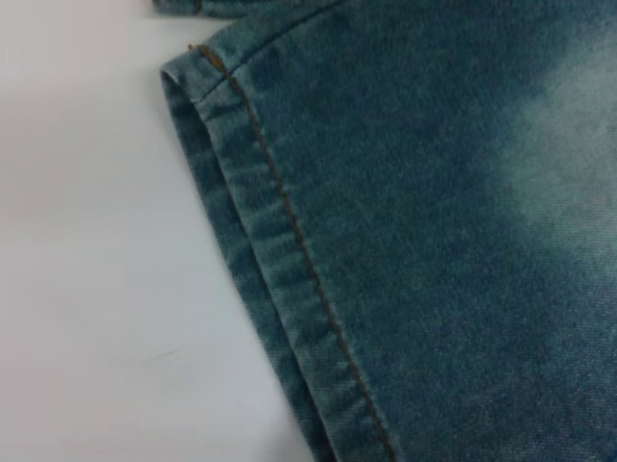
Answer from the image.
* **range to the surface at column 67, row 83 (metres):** 0.21
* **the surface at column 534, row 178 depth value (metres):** 0.20
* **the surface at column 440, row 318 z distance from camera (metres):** 0.20
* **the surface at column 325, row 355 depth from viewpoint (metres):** 0.20
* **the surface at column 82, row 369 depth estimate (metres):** 0.20
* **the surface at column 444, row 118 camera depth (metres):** 0.21
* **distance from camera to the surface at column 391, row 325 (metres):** 0.20
